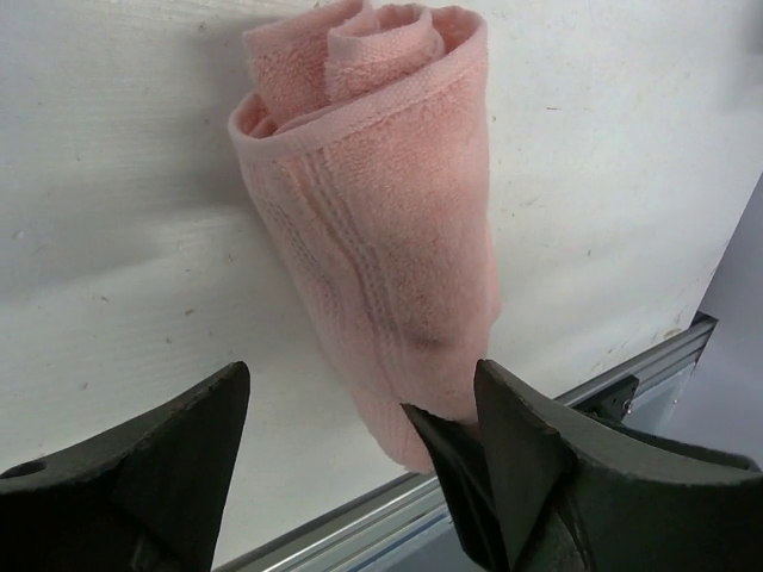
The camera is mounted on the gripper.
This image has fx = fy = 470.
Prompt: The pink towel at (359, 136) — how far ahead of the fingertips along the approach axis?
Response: 32 mm.

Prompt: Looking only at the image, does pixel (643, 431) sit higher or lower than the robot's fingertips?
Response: Lower.

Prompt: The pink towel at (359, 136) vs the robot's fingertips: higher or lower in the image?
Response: Higher.

